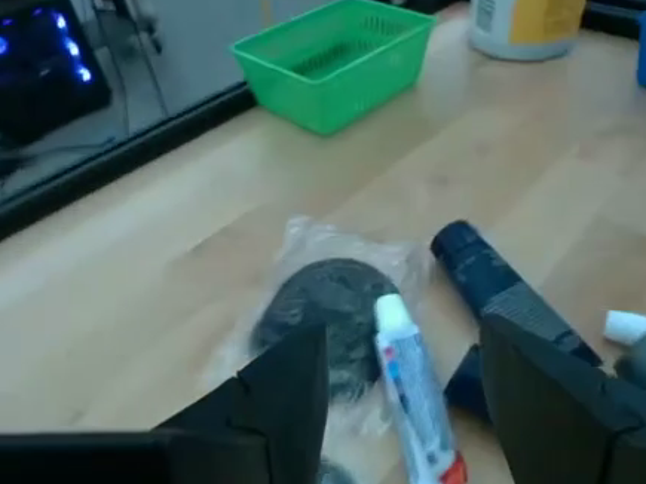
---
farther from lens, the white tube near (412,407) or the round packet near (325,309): The round packet.
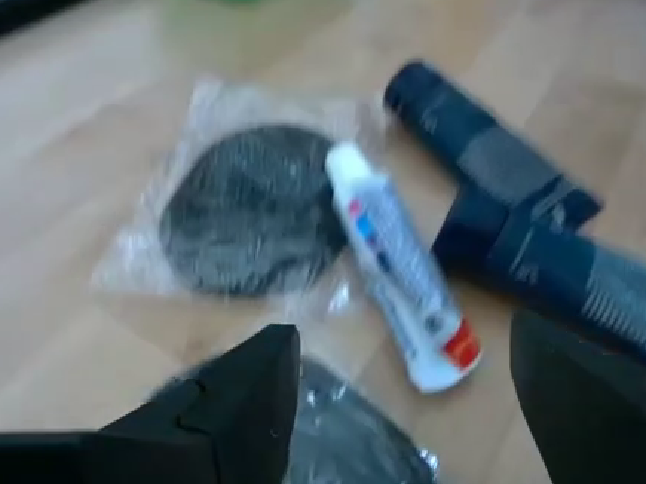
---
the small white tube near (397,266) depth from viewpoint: 15 cm.
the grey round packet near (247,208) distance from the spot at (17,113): 15 cm.
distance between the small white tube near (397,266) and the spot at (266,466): 8 cm.
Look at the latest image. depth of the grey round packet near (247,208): 19 cm.
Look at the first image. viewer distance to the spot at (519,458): 8 cm.
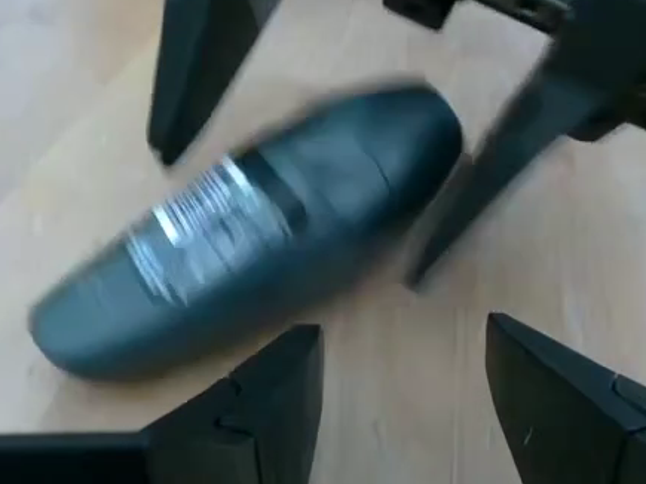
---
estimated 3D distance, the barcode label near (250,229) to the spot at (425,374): 5 cm.
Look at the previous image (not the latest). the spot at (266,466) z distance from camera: 8 cm.
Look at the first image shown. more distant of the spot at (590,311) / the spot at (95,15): The spot at (95,15).
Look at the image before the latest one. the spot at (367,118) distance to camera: 24 cm.
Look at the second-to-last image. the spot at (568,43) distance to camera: 28 cm.
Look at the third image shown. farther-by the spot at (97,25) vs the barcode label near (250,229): 11 cm.
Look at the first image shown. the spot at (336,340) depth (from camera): 24 cm.
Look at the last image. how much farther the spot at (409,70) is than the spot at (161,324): 10 cm.
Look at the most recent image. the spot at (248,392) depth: 7 cm.
